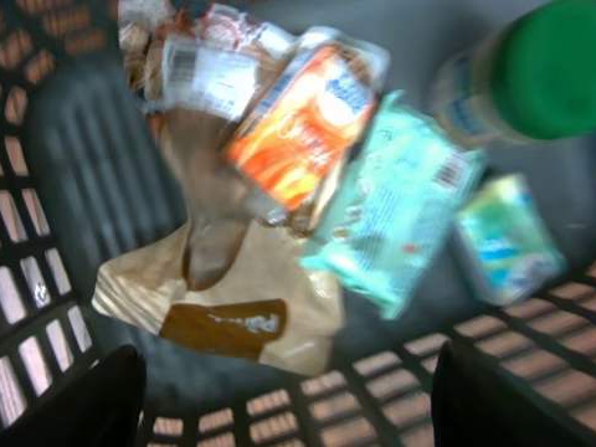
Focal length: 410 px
In this photo, which edge of the green lid faces toward the orange packet at pixel (303, 126): right or left?
=> left
If the image is given a quarter turn counterclockwise, would the green lid end up below or above the orange packet at pixel (303, 126)?
=> above
